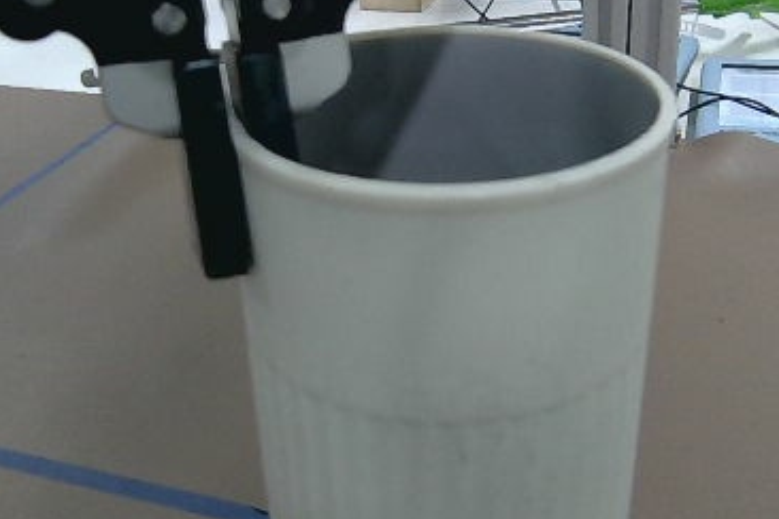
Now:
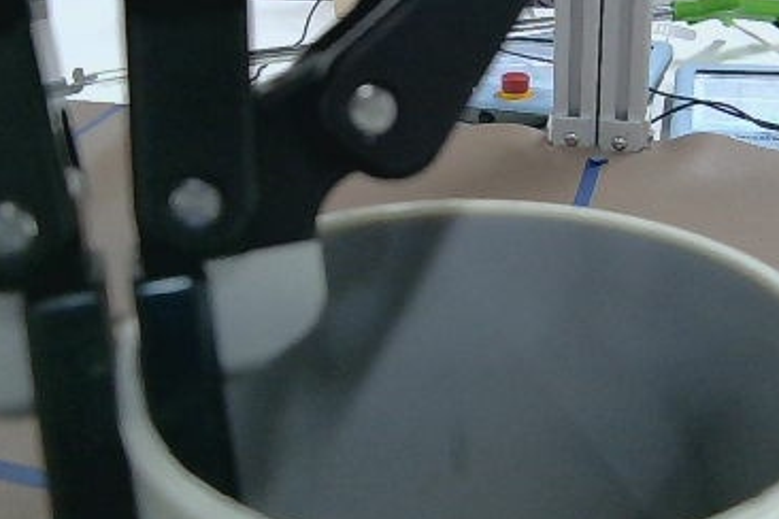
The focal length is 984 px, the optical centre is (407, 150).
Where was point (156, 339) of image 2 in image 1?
moved
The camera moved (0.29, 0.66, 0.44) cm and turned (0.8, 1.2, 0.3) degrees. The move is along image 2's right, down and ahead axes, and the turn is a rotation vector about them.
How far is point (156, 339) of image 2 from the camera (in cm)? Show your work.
Same point in image 1: it moved, so can't triangulate
Depth ≈ 10.2 cm
